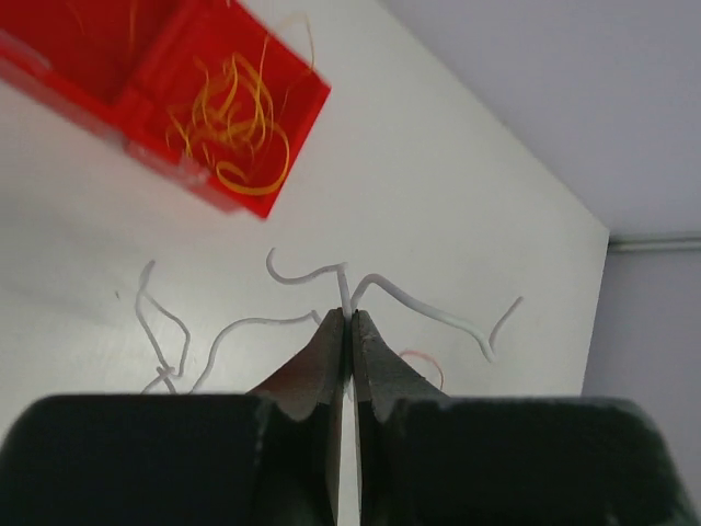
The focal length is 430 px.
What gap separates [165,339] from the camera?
0.372 m

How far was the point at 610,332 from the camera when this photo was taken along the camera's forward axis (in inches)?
34.20

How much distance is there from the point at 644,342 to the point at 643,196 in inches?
11.17

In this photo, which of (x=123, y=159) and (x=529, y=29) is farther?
(x=529, y=29)

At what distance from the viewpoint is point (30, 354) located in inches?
12.45

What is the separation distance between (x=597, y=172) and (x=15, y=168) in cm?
76.9

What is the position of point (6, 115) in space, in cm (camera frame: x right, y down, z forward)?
(-25.3, -11.2, 31.0)

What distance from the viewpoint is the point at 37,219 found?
32.0cm

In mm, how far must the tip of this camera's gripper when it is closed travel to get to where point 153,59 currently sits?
264

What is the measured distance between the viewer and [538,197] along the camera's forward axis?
72.1 centimetres

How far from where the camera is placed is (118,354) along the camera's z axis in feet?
1.150

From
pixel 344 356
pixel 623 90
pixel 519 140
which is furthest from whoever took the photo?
pixel 519 140

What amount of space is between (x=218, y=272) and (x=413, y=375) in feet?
1.119

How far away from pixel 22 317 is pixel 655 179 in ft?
2.734

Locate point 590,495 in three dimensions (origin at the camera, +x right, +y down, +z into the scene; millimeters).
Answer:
(16, 15, 29)

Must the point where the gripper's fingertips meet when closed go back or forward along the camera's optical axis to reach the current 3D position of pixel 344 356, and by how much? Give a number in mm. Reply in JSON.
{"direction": "back", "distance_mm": 48}

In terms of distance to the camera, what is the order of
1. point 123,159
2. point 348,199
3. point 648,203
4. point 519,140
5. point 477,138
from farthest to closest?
point 648,203
point 519,140
point 477,138
point 348,199
point 123,159

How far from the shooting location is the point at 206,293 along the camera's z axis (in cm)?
39.3

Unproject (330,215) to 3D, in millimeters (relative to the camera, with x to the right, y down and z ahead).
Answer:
(-26, -60, 474)

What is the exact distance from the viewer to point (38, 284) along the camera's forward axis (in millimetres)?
320

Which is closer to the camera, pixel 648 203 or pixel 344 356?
pixel 344 356

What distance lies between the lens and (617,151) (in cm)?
64.4

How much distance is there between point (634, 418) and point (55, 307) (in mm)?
385

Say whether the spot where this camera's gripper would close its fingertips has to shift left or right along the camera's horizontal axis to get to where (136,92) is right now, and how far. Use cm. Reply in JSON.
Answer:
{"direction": "left", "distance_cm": 14.7}

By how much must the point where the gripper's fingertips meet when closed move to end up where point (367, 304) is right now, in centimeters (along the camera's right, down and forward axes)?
(1.8, 2.3, 35.4)

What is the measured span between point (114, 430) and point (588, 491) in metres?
0.034

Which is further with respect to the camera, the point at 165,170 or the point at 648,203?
the point at 648,203
